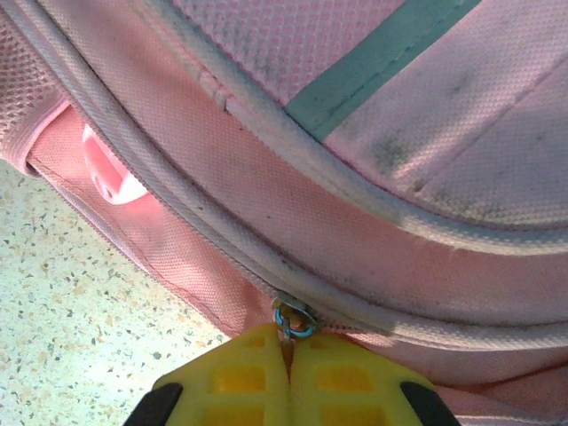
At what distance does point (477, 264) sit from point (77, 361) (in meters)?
0.171

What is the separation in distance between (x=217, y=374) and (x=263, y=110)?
0.051m

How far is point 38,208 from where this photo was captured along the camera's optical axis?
0.540 feet

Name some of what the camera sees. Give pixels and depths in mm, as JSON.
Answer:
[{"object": "bag", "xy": [399, 106], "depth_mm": 62}]

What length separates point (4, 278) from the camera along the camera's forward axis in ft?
0.536

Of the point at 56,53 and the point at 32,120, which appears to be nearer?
the point at 56,53

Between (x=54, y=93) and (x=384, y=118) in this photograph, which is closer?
(x=384, y=118)

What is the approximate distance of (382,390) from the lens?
2.38 inches

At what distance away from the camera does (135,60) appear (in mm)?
71

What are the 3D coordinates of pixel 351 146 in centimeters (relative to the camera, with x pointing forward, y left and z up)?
(6.3, -1.2, 1.3)

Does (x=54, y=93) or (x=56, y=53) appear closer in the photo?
(x=56, y=53)

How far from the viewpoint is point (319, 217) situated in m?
0.075

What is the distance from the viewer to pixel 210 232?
0.078 meters

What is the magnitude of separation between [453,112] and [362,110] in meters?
0.016

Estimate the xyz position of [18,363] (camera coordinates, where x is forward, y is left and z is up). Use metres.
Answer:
(0.161, 0.125, -0.069)

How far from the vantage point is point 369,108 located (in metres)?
0.062

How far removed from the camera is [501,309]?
73mm

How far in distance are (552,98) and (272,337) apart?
0.074 m
